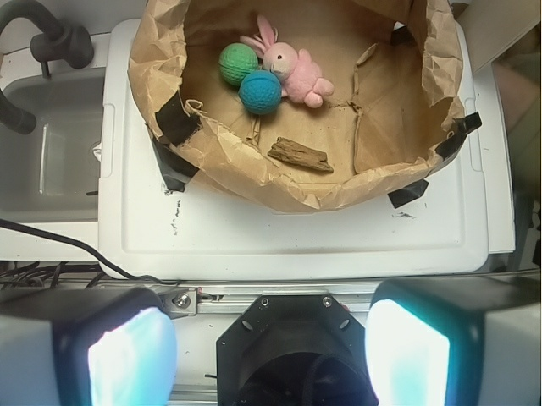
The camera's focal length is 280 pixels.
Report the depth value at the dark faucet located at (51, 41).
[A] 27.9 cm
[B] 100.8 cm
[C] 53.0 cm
A

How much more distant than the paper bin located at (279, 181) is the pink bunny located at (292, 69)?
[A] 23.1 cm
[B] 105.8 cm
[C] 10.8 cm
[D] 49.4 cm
C

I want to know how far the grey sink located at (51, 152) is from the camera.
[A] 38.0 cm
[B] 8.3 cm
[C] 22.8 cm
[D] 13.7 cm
A

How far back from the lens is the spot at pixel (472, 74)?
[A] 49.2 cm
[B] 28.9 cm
B

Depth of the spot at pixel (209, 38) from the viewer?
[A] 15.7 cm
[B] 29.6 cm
B

